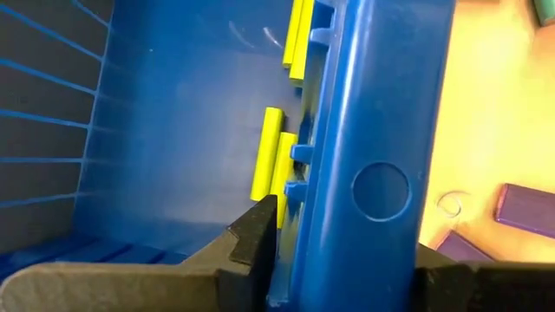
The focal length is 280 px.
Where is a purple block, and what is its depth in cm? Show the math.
Pixel: (525, 211)
Opposite edges: (523, 229), (534, 189)
Apparent size = sqrt((534 - 523)^2 + (229 - 189)^2) = 41 px
Real size ≈ 2.5 cm
Distance from the camera = focal length * real size / apparent size = 280 * 2.5 / 41 = 17.1 cm
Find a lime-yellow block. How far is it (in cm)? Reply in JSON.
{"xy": [274, 113], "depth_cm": 17.8}
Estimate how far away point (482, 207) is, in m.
0.179
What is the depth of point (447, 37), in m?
0.052
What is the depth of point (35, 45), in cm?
16.6
